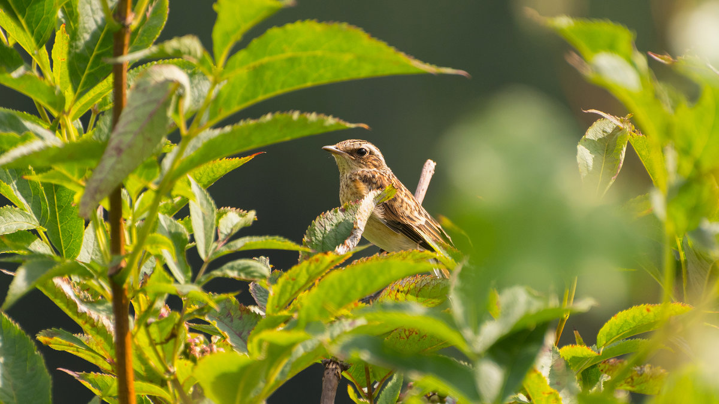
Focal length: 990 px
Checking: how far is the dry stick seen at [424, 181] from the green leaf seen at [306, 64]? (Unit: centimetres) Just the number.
27.2
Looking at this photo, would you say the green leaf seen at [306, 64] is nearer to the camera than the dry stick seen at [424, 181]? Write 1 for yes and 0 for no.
1
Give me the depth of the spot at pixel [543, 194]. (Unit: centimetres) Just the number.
47.1
